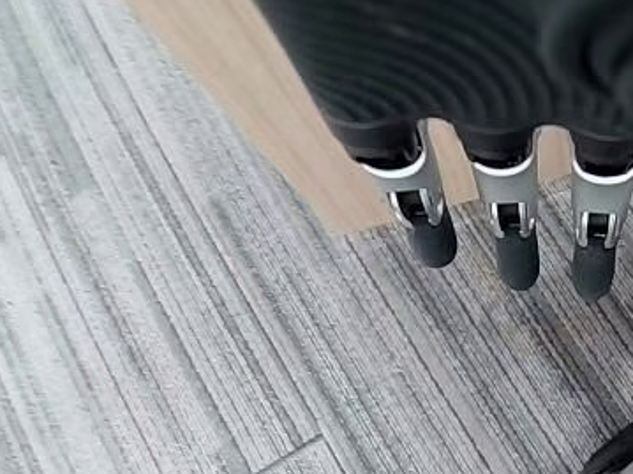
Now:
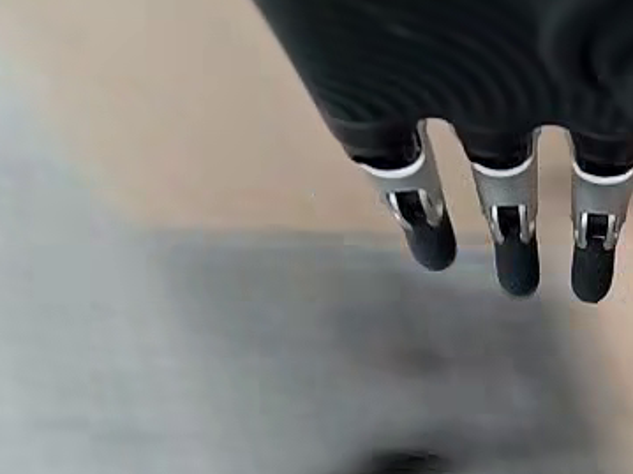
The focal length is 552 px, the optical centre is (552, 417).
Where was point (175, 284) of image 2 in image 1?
[407, 281]
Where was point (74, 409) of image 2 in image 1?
[347, 420]
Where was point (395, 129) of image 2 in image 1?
on the gripper
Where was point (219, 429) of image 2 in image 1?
[473, 416]
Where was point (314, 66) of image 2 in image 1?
on the gripper
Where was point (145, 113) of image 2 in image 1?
hidden
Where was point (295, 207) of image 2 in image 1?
hidden
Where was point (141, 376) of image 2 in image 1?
[396, 377]
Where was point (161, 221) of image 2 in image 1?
[385, 213]
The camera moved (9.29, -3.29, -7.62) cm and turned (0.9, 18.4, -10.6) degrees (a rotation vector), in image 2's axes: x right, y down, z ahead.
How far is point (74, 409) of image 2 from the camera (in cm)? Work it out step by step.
In image 1: (347, 420)
Lens distortion: small
Without the rotation = (347, 420) rotated by (-0.9, -18.4, 10.6) degrees = (113, 366)
Disparity in y = 366 - 409 = -43 px
Pixels from centre = 366 - 417 = -51 px
Depth = (focal length * move down - pixels from centre * move ahead) / disparity = (552 * (-3.29) - (-51) * (-7.62)) / (-43) = (-1816.08 - 388.62) / (-43) = -2204.7 / (-43) = 51.3 cm
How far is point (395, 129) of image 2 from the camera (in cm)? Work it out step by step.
In image 1: it moves with the camera, so can't triangulate
Depth by eye: about 10.1 cm
